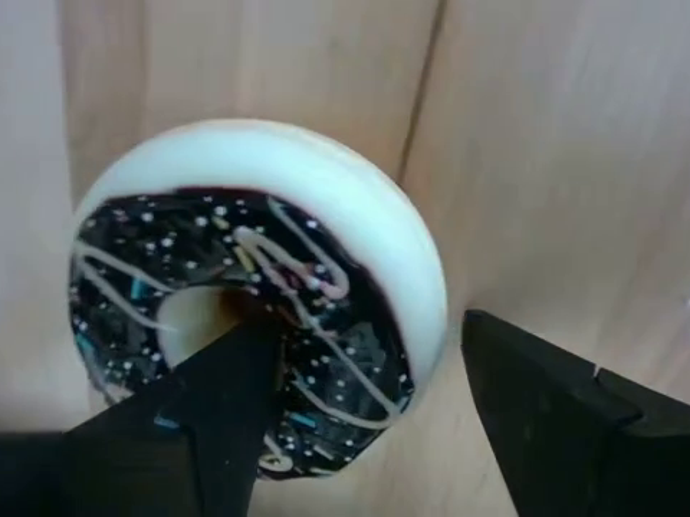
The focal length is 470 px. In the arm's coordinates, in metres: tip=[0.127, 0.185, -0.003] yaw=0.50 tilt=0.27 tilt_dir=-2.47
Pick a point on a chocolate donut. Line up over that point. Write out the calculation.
Chocolate donut: pixel (250, 287)
Going straight down, the gripper lands at: (382, 338)
Error right in the image: about -0.023 m
Error up in the image: about 0.018 m
Image right, in the arm's axes = (cos(yaw), sin(yaw)) = (cos(0.50), sin(0.50)) = (0.878, 0.479)
Image up, in the arm's axes = (-sin(yaw), cos(yaw)) = (-0.479, 0.878)
Move = error right * image right + error up * image up = -0.023 * (0.878, 0.479) + 0.018 * (-0.479, 0.878) = (-0.029, 0.005) m
Goal = tip + move = (0.127, 0.185) + (-0.029, 0.005) = (0.098, 0.190) m
Length of the move = sqrt((-0.029)^2 + 0.005^2) = 0.029 m
Lined up before the move (within 0.02 m)? 0.029 >= 0.02, so no
